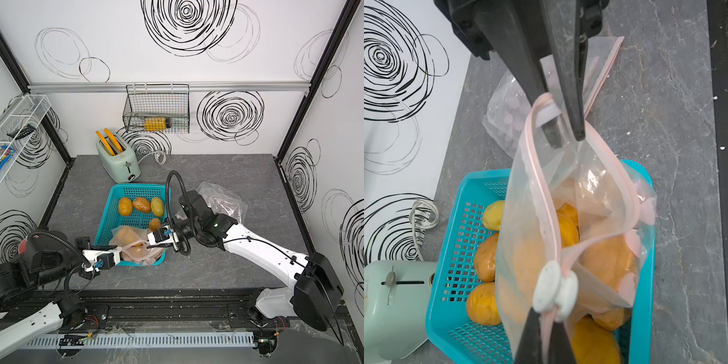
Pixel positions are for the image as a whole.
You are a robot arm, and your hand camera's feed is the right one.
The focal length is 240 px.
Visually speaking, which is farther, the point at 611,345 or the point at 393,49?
the point at 393,49

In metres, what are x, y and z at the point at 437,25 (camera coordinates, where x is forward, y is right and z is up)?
(0.762, -0.354, 0.477)

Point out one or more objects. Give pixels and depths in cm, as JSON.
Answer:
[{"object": "white slider", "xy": [555, 290], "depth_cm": 8.2}]

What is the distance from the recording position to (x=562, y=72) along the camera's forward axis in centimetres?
12.3

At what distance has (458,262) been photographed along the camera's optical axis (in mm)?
439

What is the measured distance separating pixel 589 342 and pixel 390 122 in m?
0.69

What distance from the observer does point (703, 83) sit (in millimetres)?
327

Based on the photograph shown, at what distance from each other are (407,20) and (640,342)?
35.49 inches

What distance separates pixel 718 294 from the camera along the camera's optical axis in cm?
26.8

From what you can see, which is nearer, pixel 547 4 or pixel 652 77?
pixel 547 4

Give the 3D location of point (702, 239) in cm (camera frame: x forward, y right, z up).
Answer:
(28.8, 18.8, -6.4)

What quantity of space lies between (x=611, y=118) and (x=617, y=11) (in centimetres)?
21.2

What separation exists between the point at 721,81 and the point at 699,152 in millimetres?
96

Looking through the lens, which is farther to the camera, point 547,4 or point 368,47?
point 368,47

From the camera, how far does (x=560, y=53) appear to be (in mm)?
120

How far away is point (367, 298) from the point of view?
43.5 centimetres

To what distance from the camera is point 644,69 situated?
0.39 metres

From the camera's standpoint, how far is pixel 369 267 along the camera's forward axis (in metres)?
0.47
